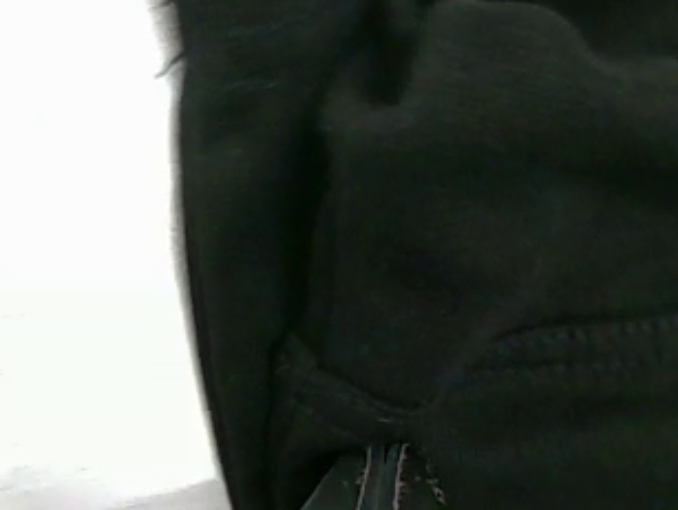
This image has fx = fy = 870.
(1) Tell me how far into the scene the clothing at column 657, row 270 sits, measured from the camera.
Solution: 0.152 metres
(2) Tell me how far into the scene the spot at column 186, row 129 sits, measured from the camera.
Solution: 0.127 metres
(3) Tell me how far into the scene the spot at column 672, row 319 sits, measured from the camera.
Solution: 0.155 metres
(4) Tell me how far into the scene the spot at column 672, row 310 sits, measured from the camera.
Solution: 0.155 metres
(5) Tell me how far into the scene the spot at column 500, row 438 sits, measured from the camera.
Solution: 0.148 metres
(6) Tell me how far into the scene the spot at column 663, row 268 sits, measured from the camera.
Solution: 0.153 metres
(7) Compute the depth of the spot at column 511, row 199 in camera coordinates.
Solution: 0.137 metres
